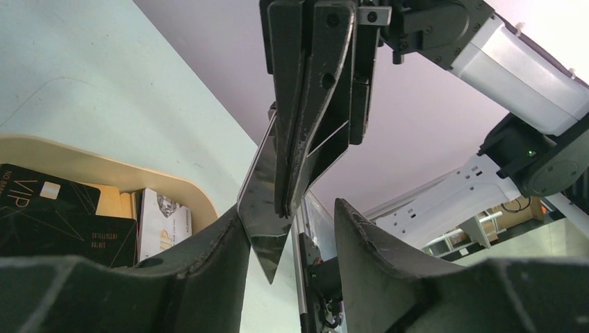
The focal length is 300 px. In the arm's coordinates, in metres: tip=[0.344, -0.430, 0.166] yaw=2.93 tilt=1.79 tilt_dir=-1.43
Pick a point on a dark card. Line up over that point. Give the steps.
Dark card: at (33, 191)
Going straight down, the gripper lands at: (86, 317)
Gap right in the picture ≈ -0.077 m
Gap up in the picture ≈ 0.027 m
Picture right, in the arm's axes = (cos(yaw), sin(yaw)) = (cos(2.93), sin(2.93)) = (-0.978, 0.210)
Picture up, in the arm's axes = (-sin(yaw), cos(yaw)) = (-0.210, -0.978)
Move = gap right × picture right + gap up × picture up = -0.077 × (-0.978, 0.210) + 0.027 × (-0.210, -0.978) = (0.070, -0.043) m
New position = tip + move = (0.344, -0.430) + (0.070, -0.043) = (0.414, -0.473) m
Length of the move = √(0.070² + (-0.043)²) = 0.082 m
Lined up before moving (within 0.02 m)? 0.082 ≥ 0.02, so no
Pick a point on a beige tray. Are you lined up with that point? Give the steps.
Beige tray: at (29, 152)
Going straight down, the gripper lands at: (86, 317)
Gap right in the picture ≈ -0.096 m
Gap up in the picture ≈ 0.034 m
Picture right, in the arm's axes = (cos(yaw), sin(yaw)) = (cos(2.93), sin(2.93)) = (-0.978, 0.210)
Picture up, in the arm's axes = (-sin(yaw), cos(yaw)) = (-0.210, -0.978)
Move = gap right × picture right + gap up × picture up = -0.096 × (-0.978, 0.210) + 0.034 × (-0.210, -0.978) = (0.087, -0.053) m
New position = tip + move = (0.344, -0.430) + (0.087, -0.053) = (0.431, -0.483) m
Length of the move = √(0.087² + (-0.053)²) = 0.102 m
Lined up (within 0.02 m)? 0.102 ≥ 0.02, so no
